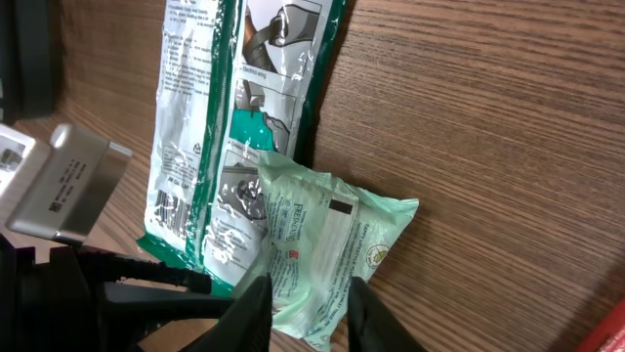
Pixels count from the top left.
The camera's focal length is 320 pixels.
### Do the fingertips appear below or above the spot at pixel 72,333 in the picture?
In the picture, the fingertips are above the spot at pixel 72,333.

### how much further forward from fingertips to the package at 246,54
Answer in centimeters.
Still 12.6 centimeters.

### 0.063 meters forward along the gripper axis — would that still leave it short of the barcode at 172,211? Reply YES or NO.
YES

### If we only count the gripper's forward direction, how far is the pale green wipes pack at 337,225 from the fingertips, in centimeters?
About 5.4 centimeters along the axis.

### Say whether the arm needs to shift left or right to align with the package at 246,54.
Left for the package at 246,54.

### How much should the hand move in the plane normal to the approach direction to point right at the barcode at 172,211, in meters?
Move the gripper 0.107 meters to the left and 0.056 meters down.

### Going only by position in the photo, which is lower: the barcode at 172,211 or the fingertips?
The fingertips are lower in the photo.

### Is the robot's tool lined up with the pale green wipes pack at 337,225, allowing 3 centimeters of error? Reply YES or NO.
YES

